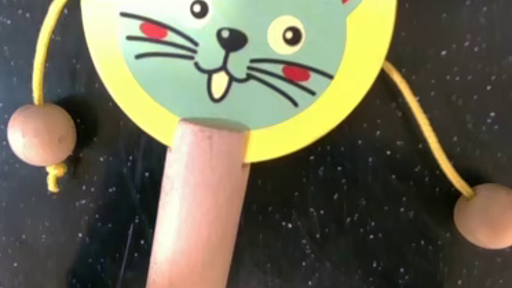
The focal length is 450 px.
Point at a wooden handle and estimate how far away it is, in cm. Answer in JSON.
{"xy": [207, 170], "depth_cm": 8.4}
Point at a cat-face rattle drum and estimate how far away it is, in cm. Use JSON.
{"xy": [240, 24], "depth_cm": 7.9}
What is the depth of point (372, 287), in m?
0.100
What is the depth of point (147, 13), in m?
0.080
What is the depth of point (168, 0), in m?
0.079
